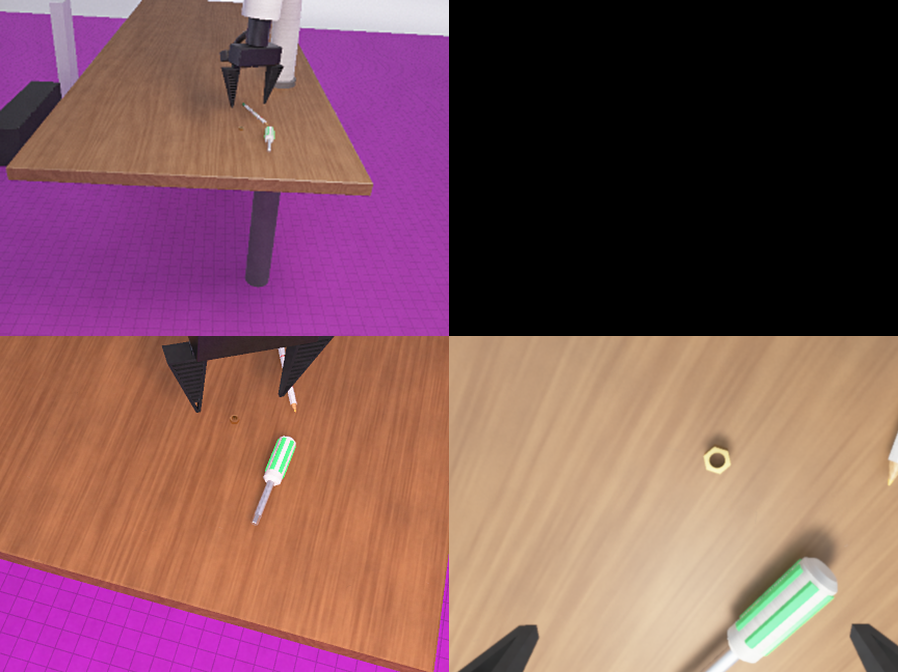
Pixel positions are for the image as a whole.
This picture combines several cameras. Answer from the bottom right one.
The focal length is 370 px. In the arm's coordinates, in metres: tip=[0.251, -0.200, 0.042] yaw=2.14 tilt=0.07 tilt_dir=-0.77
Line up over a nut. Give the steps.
Nut: at (715, 466)
Going straight down, the gripper lands at: (705, 516)
Offset right in the image ≈ 0.003 m
Offset up in the image ≈ 0.024 m
Image right, in the arm's axes = (cos(yaw), sin(yaw)) = (cos(2.14), sin(2.14)) = (-0.539, 0.842)
Image up, in the arm's axes = (-sin(yaw), cos(yaw)) = (-0.842, -0.539)
Move = offset right × image right + offset up × image up = 0.003 × (-0.539, 0.842) + 0.024 × (-0.842, -0.539) = (-0.022, -0.010) m
Target = tip + move = (0.251, -0.200) + (-0.022, -0.010) = (0.229, -0.210) m
Length of the move = √((-0.022)² + (-0.010)²) = 0.024 m
Lined up before moving (within 0.02 m)? 0.024 ≥ 0.02, so no
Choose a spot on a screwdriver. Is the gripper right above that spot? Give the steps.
Screwdriver: at (768, 623)
Going straight down, the gripper lands at: (705, 516)
Offset right in the image ≈ 0.028 m
Offset up in the image ≈ -0.040 m
Image right, in the arm's axes = (cos(yaw), sin(yaw)) = (cos(2.14), sin(2.14)) = (-0.539, 0.842)
Image up, in the arm's axes = (-sin(yaw), cos(yaw)) = (-0.842, -0.539)
Move = offset right × image right + offset up × image up = 0.028 × (-0.539, 0.842) + (-0.040) × (-0.842, -0.539) = (0.019, 0.045) m
Target = tip + move = (0.251, -0.200) + (0.019, 0.045) = (0.270, -0.155) m
Length of the move = √(0.019² + 0.045²) = 0.049 m
Lined up (within 0.02 m)? 0.049 ≥ 0.02, so no
